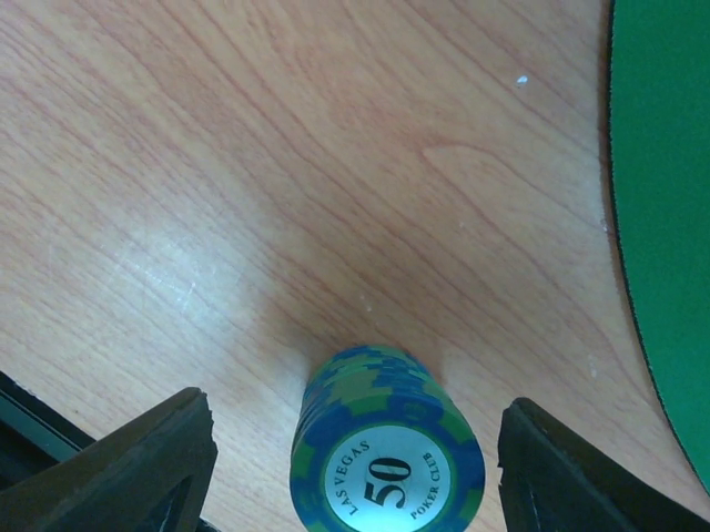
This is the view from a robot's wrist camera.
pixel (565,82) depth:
0.108 meters
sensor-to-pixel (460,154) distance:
0.112 meters
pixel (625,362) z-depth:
0.122 meters
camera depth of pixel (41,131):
0.111 meters
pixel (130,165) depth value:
0.113 meters
